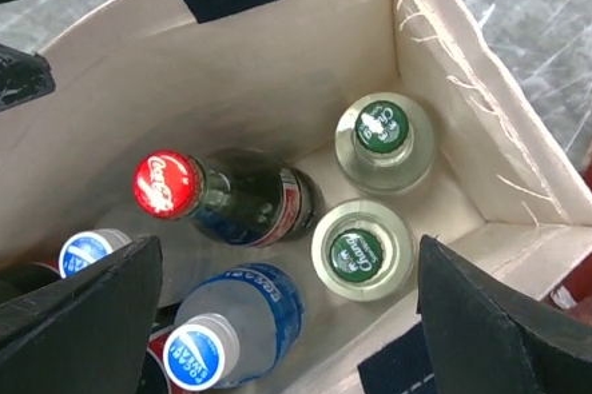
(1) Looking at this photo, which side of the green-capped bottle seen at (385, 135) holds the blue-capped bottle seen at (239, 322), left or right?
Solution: left
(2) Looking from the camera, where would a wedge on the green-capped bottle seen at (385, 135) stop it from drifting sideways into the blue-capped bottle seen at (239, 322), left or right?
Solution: left
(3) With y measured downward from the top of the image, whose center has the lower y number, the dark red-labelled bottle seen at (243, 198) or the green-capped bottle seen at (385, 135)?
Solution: the green-capped bottle
